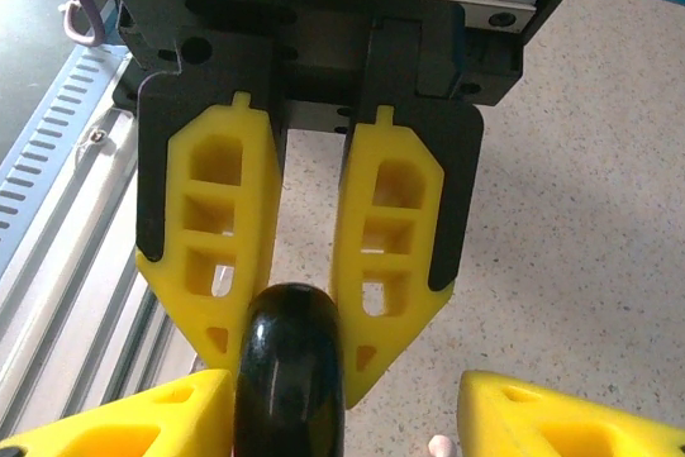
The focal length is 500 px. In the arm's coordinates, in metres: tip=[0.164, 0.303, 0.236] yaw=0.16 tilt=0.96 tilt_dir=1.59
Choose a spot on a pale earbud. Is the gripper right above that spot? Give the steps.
Pale earbud: at (443, 450)
Going straight down, the gripper lands at: (347, 395)
Gap right in the image ≈ 0.099 m
Gap up in the image ≈ -0.001 m
Image right, in the arm's axes = (cos(yaw), sin(yaw)) = (cos(0.16), sin(0.16)) = (0.987, 0.159)
Image up, in the arm's axes = (-sin(yaw), cos(yaw)) = (-0.159, 0.987)
Move = gap right × image right + gap up × image up = 0.099 × (0.987, 0.159) + (-0.001) × (-0.159, 0.987) = (0.098, 0.015) m
Goal = tip + move = (0.164, 0.303) + (0.098, 0.015) = (0.262, 0.318) m
Distance to move = √(0.098² + 0.015²) = 0.099 m
Lined up (within 0.02 m)? 0.099 ≥ 0.02, so no
